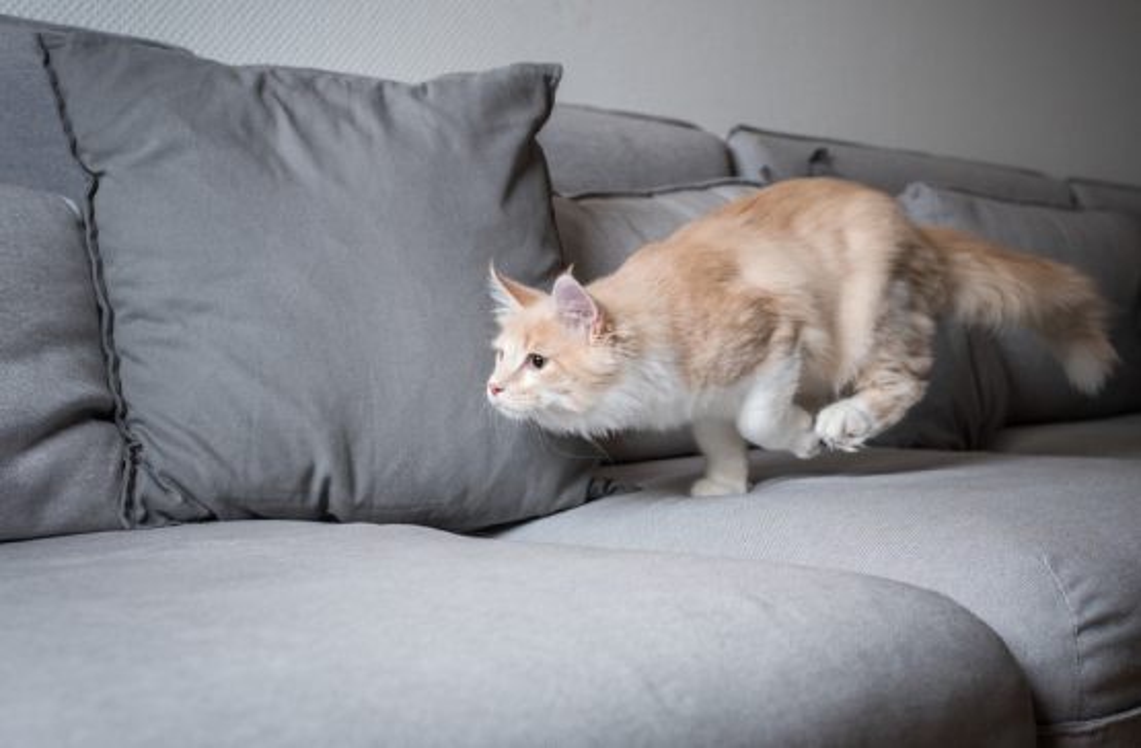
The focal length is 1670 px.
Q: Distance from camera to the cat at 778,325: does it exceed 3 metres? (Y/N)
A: N
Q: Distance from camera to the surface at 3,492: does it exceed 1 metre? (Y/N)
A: Y
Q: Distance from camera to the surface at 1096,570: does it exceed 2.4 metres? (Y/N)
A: N
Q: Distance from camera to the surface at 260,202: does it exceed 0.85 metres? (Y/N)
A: Y
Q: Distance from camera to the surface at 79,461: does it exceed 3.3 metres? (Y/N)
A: N
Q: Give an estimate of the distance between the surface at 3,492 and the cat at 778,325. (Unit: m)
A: About 0.821 metres
